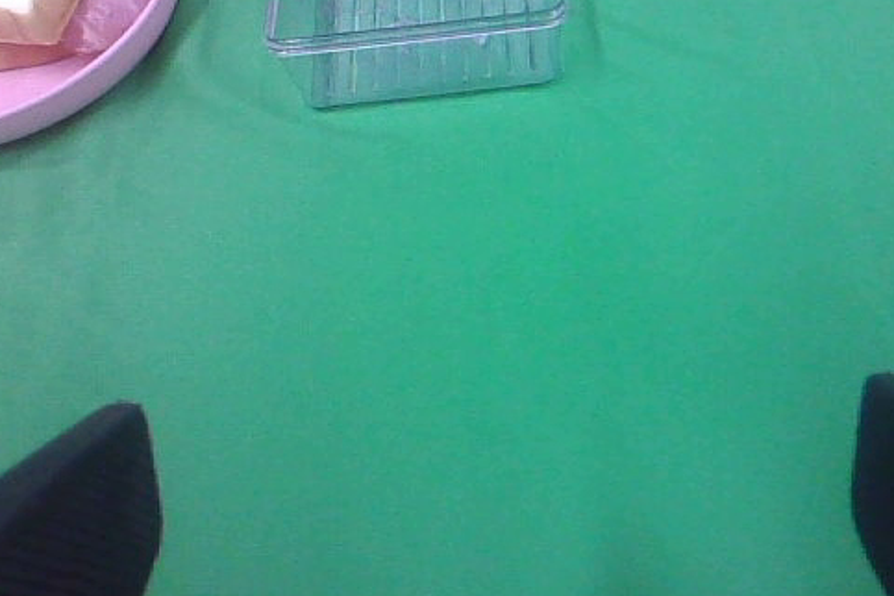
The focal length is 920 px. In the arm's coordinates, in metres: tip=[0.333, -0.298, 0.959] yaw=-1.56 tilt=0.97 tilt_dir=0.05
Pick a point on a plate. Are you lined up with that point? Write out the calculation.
Plate: at (28, 110)
Spot straight below the gripper: below the image
Gap right in the image ≈ -0.210 m
Gap up in the image ≈ 0.233 m
Image right, in the arm's axes = (cos(yaw), sin(yaw)) = (cos(-1.56), sin(-1.56)) = (0.011, -1.000)
Image up, in the arm's axes = (-sin(yaw), cos(yaw)) = (1.000, 0.011)
Move = gap right × image right + gap up × image up = -0.210 × (0.011, -1.000) + 0.233 × (1.000, 0.011) = (0.231, 0.213) m
Target = tip + move = (0.333, -0.298) + (0.231, 0.213) = (0.564, -0.085) m
Distance to move = √(0.231² + 0.213²) = 0.314 m
Lined up (within 0.02 m)? 0.314 ≥ 0.02, so no
